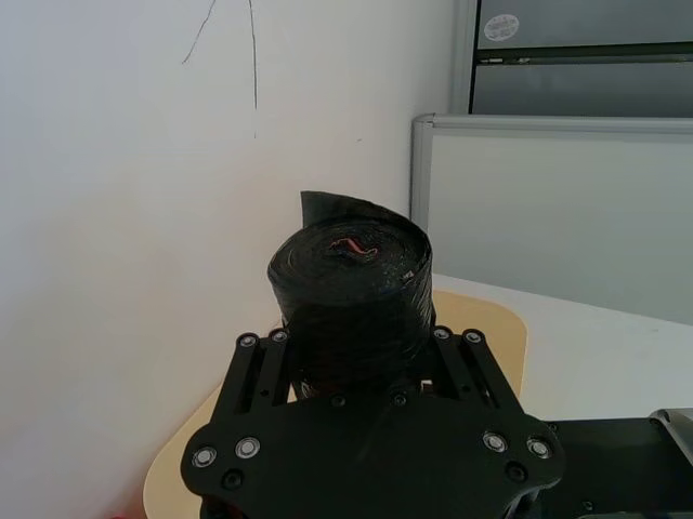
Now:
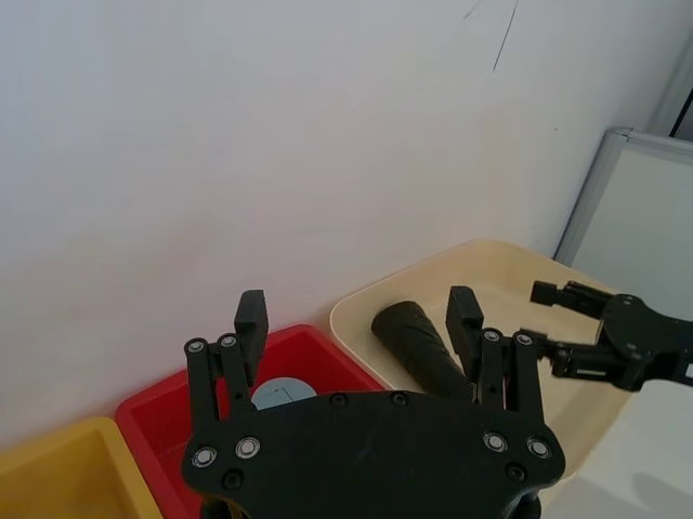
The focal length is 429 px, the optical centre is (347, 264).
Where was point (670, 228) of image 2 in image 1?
[498, 199]
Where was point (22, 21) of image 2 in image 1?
out of view
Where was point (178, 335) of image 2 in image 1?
out of view
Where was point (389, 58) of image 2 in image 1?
[83, 142]
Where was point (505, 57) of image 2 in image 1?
[265, 87]
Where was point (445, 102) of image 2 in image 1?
[204, 163]
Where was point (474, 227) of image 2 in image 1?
hidden
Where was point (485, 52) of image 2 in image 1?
[235, 89]
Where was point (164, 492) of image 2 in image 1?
out of view
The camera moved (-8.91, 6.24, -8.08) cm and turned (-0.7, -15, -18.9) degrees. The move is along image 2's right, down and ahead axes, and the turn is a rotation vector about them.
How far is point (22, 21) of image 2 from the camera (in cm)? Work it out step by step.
Match in image 1: out of view, so can't triangulate
Estimated depth ≈ 19.9 cm
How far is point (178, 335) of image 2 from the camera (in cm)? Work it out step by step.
Match in image 1: out of view, so can't triangulate
Estimated depth ≈ 33.8 cm
